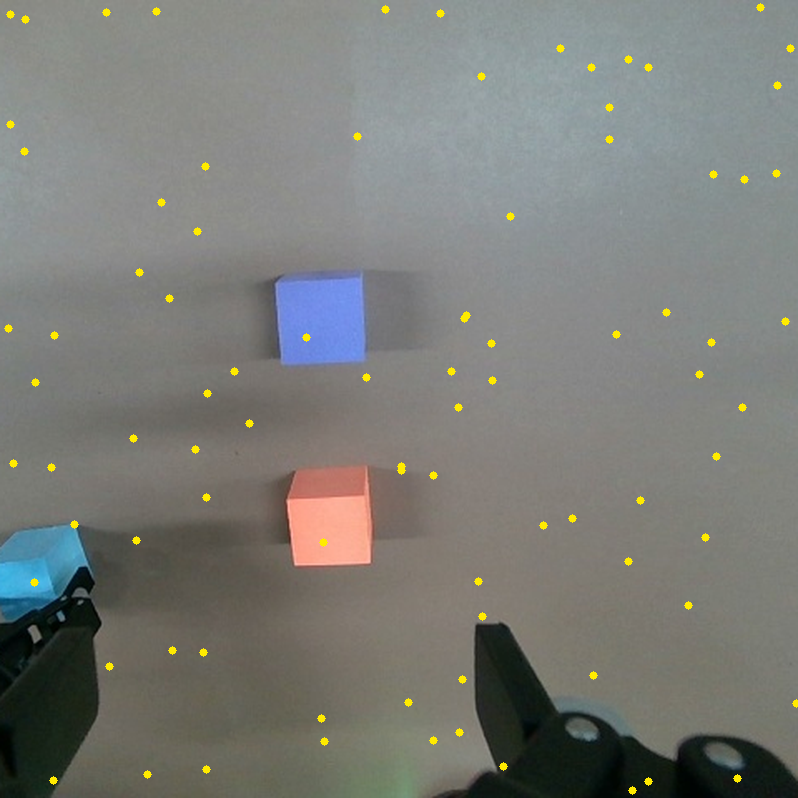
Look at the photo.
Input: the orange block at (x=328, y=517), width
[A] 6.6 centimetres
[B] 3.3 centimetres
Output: A
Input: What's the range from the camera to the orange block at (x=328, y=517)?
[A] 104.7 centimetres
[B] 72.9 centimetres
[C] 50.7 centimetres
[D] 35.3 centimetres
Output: C
